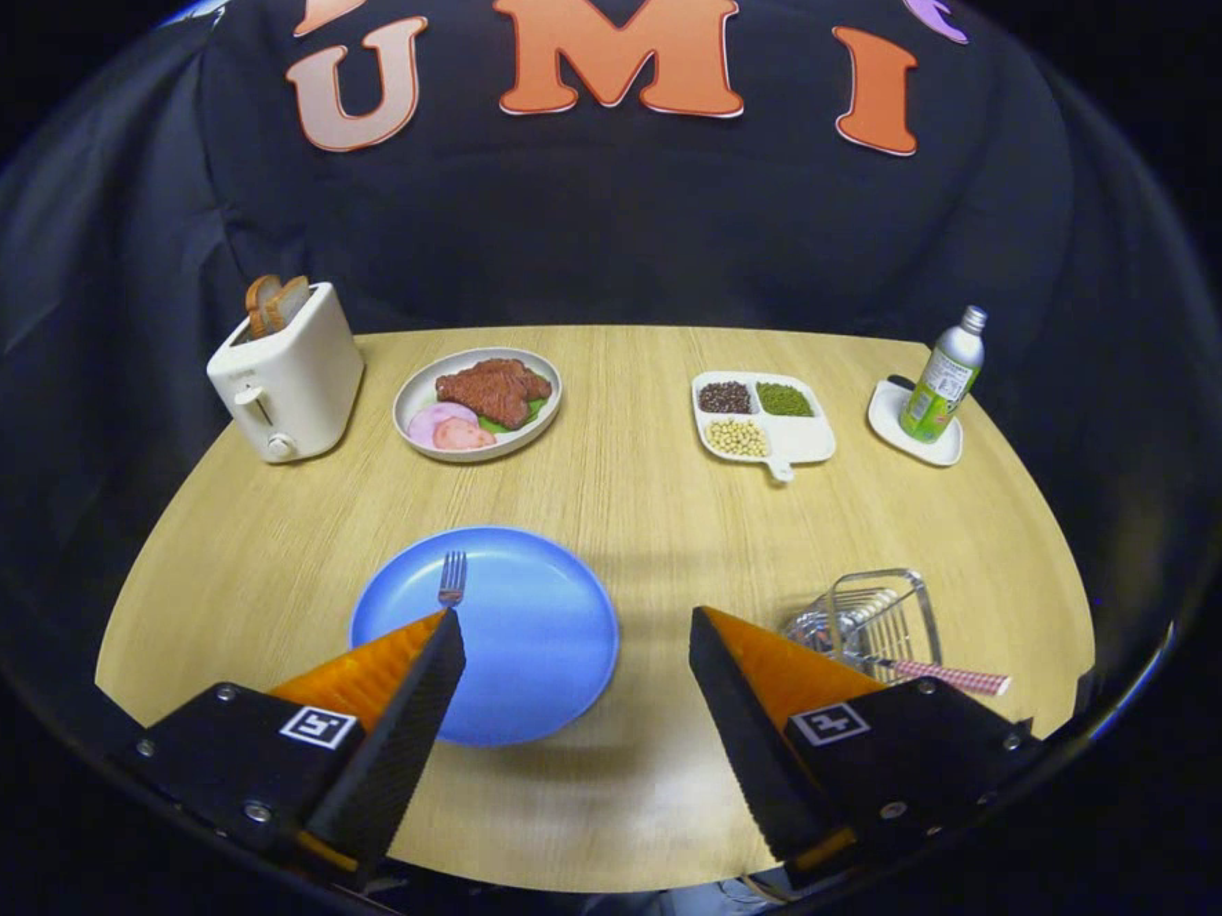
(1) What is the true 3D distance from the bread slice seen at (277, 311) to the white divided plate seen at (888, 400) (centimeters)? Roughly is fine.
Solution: ~73 cm.
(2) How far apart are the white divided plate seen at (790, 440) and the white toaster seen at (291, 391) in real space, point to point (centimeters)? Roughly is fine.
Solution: ~52 cm.
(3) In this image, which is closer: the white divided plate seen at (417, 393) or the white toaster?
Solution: The white toaster.
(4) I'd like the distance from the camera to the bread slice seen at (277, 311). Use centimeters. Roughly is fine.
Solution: ~40 cm.
